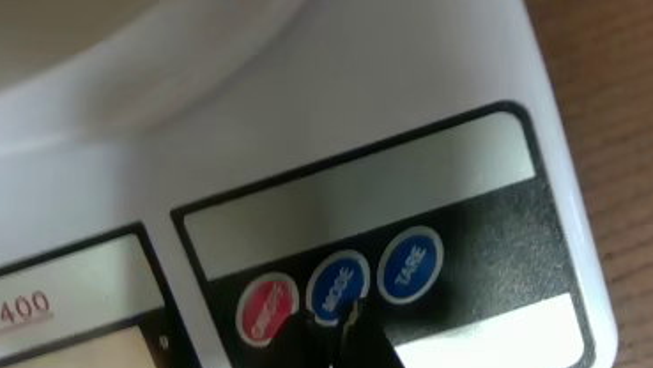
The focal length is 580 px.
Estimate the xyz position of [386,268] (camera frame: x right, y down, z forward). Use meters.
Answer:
(0.011, 0.016, 0.109)

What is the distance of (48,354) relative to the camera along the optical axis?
11.4cm

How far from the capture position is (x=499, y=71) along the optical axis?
102 mm

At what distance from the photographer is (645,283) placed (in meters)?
0.12

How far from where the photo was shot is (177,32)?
0.09m

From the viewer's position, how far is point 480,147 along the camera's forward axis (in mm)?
104

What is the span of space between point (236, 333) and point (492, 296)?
0.162 feet

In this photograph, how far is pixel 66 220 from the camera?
0.11 m

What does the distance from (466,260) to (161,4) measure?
2.78 inches

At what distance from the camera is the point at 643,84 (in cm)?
12.1

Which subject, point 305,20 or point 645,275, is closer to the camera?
point 305,20

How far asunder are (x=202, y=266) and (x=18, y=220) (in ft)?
0.12

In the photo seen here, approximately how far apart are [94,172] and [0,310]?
0.110 ft

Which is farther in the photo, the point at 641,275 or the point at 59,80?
the point at 641,275

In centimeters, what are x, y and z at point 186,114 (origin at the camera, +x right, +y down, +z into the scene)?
(-2.5, -1.3, 10.4)

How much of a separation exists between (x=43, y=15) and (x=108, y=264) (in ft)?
0.15

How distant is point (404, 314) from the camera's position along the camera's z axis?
4.37 inches

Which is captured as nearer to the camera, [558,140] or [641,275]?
[558,140]

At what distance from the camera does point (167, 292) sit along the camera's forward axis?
0.364ft

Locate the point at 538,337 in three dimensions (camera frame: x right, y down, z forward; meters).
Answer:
(0.041, 0.029, 0.111)

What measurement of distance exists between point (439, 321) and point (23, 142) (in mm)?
84
